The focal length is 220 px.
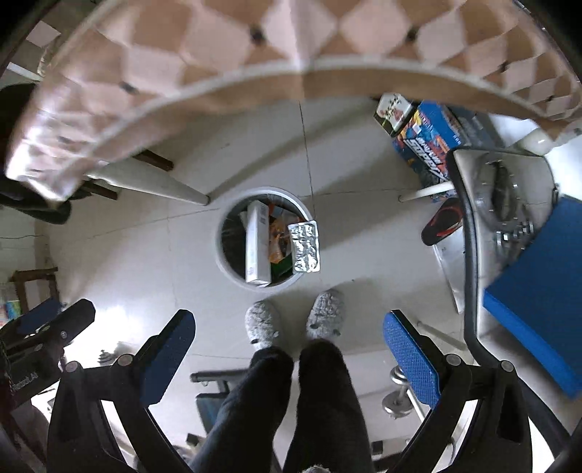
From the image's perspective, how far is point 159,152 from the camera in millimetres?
835

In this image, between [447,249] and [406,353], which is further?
[447,249]

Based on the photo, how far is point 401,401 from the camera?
2.133ft

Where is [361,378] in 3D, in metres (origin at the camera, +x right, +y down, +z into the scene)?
(0.274, 0.516, 0.744)

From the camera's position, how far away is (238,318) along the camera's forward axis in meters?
0.793

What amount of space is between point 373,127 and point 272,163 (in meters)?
0.423

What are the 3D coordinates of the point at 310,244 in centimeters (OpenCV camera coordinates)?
(4.1, -0.7, 49.2)

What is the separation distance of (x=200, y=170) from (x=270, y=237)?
0.494 metres

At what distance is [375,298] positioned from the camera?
0.741 metres

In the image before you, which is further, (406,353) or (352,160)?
(352,160)

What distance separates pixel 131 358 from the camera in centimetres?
6.4

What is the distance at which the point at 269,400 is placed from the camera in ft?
1.437

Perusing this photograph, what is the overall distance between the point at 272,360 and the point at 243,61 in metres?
0.675

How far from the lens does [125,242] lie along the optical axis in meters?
0.854

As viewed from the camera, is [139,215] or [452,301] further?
[139,215]

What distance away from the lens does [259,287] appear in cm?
51.3

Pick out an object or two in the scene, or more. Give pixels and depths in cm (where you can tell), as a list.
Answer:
- black-red slipper (442, 222): 68.5 cm
- blue chair (538, 291)
- long white box (257, 242): 51.7 cm
- peach diamond-pattern cloth (255, 55)
- silver foil blister pack (305, 247): 49.5 cm

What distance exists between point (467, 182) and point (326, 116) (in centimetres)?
62.5
